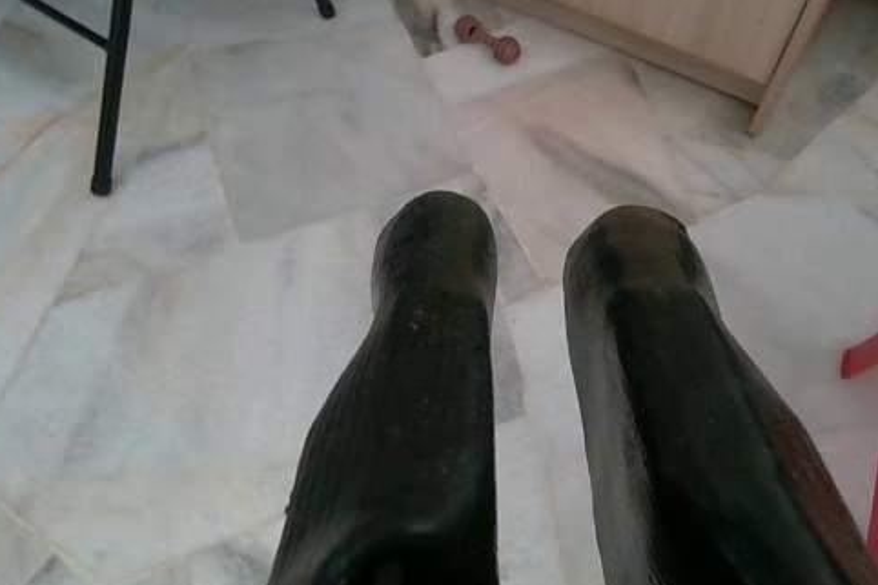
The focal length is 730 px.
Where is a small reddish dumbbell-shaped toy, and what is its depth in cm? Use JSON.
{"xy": [469, 28], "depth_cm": 107.5}
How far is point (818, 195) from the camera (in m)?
0.940
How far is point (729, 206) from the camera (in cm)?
92.9
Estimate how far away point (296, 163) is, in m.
0.958
